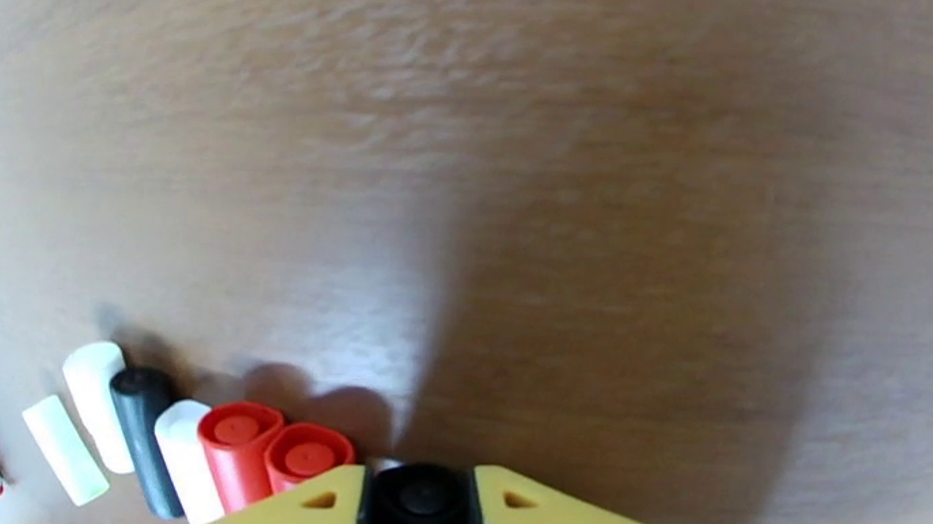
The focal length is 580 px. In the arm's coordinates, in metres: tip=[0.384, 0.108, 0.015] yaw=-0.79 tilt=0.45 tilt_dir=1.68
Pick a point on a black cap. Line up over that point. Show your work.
Black cap: pixel (418, 513)
Spot straight below the gripper: (449, 477)
Gap right in the picture ≈ -0.001 m
Gap up in the picture ≈ -0.001 m
Picture right, in the arm's axes = (cos(yaw), sin(yaw)) = (cos(-0.79), sin(-0.79)) = (0.704, -0.710)
Picture up, in the arm's axes = (-sin(yaw), cos(yaw)) = (0.710, 0.704)
Move = gap right · picture right + gap up · picture up = -0.001 · (0.704, -0.710) + (-0.001) · (0.710, 0.704) = (-0.001, 0.000) m
Goal = tip + move = (0.384, 0.108) + (-0.001, 0.000) = (0.383, 0.108) m
Length of the move = √((-0.001)² + 0.000²) = 0.001 m
Lined up to begin with (within 0.02 m)? 0.001 < 0.02, so yes
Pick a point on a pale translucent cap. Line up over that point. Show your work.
Pale translucent cap: pixel (63, 445)
Spot straight below the gripper: (449, 477)
Gap right in the picture ≈ -0.131 m
Gap up in the picture ≈ -0.042 m, ignoring height (the point only appears above the landing spot because of the viewpoint)
Picture right, in the arm's axes = (cos(yaw), sin(yaw)) = (cos(-0.79), sin(-0.79)) = (0.704, -0.710)
Picture up, in the arm's axes = (-sin(yaw), cos(yaw)) = (0.710, 0.704)
Move = gap right · picture right + gap up · picture up = -0.131 · (0.704, -0.710) + (-0.042) · (0.710, 0.704) = (-0.122, 0.063) m
Goal = tip + move = (0.384, 0.108) + (-0.122, 0.063) = (0.262, 0.171) m
Length of the move = √((-0.122)² + 0.063²) = 0.137 m
Lined up to begin with (within 0.02 m)? 0.137 ≥ 0.02, so no
